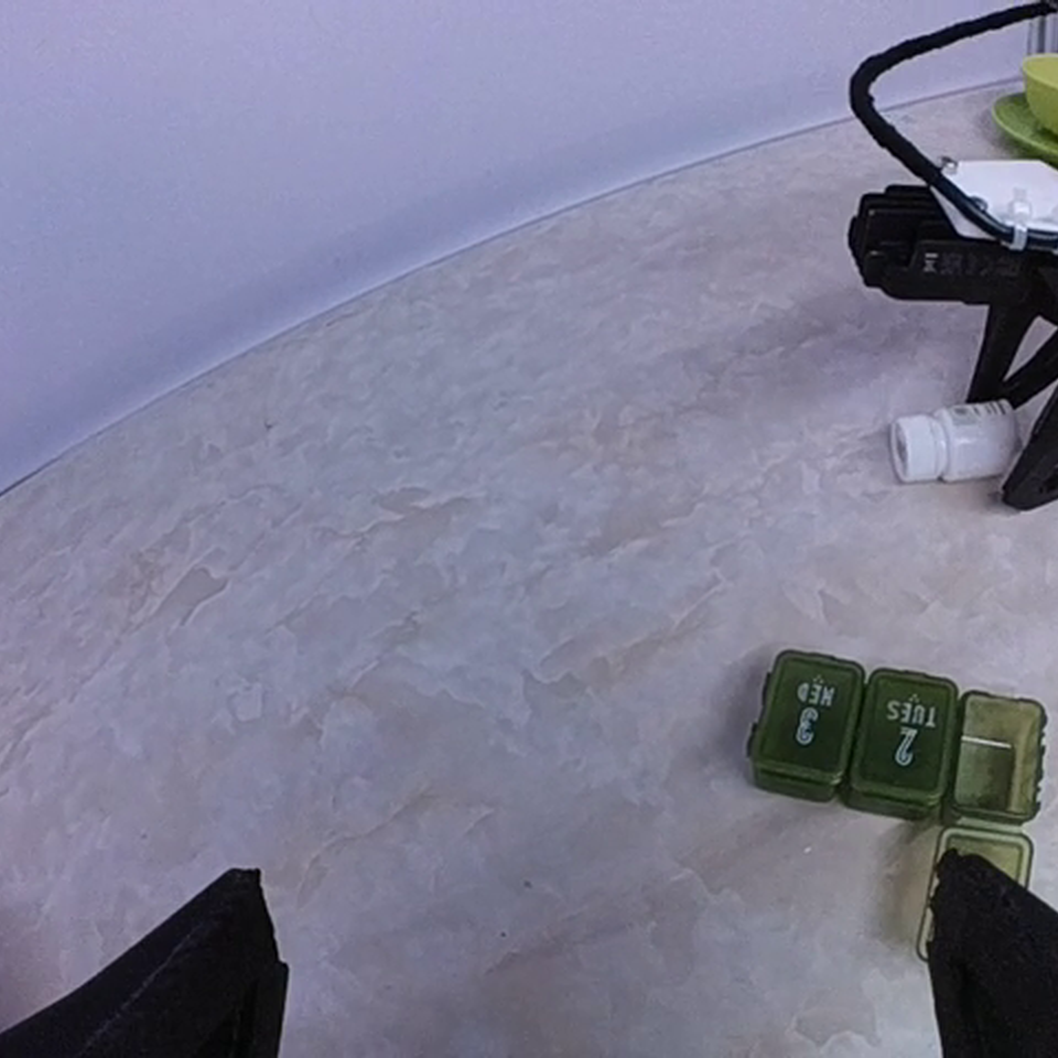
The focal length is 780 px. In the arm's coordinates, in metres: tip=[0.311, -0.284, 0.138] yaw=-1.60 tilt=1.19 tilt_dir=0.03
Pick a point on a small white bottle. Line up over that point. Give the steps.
Small white bottle: pixel (966, 441)
Going straight down, the gripper lands at: (676, 1013)
Offset right in the image ≈ 0.128 m
Offset up in the image ≈ 0.182 m
Image right, in the arm's axes = (cos(yaw), sin(yaw)) = (cos(-1.60), sin(-1.60)) = (-0.029, -1.000)
Image up, in the arm's axes = (-sin(yaw), cos(yaw)) = (1.000, -0.029)
Move = offset right × image right + offset up × image up = 0.128 × (-0.029, -1.000) + 0.182 × (1.000, -0.029) = (0.178, -0.133) m
New position = tip + move = (0.311, -0.284) + (0.178, -0.133) = (0.489, -0.417) m
Length of the move = √(0.178² + (-0.133)²) = 0.222 m
Lined up before moving (within 0.02 m)? 0.222 ≥ 0.02, so no
